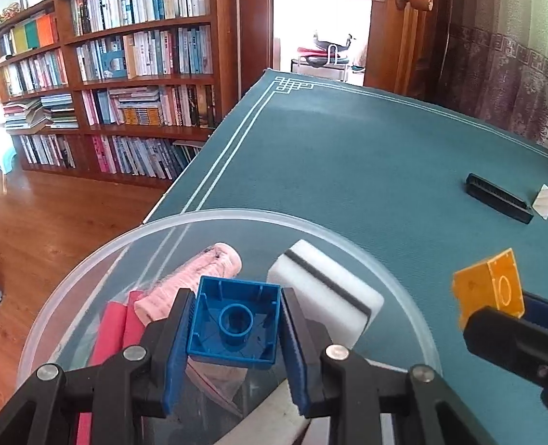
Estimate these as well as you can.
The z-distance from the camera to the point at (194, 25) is 93.3 centimetres.
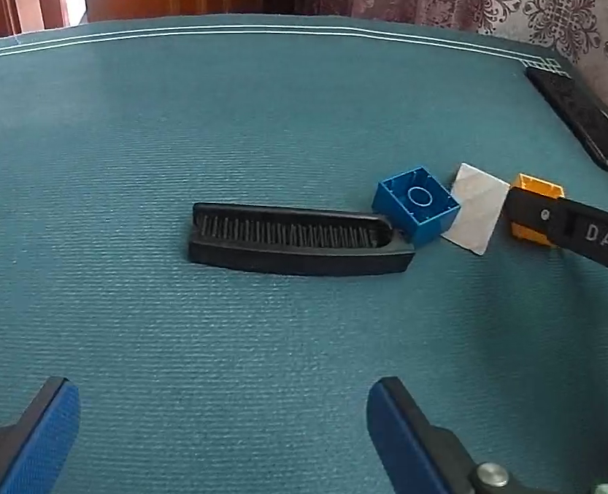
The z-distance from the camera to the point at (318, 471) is 14.7 centimetres.
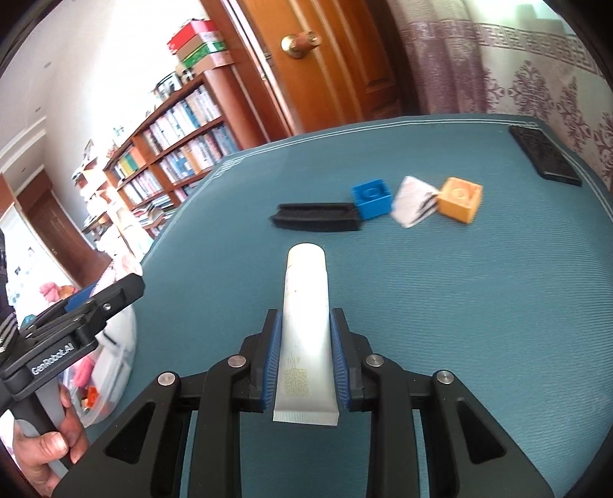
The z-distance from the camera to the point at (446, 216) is 18.2 centimetres.
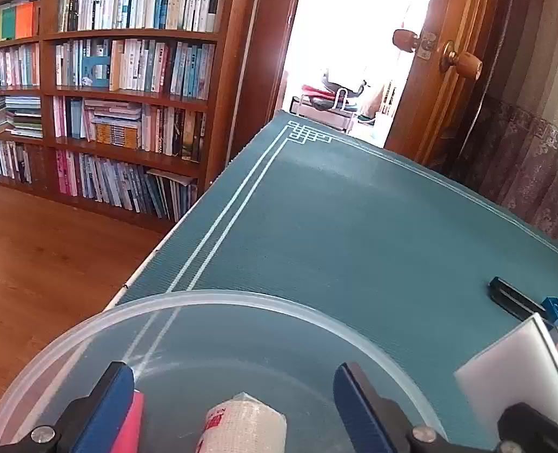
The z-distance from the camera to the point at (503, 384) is 11.1 centimetres.
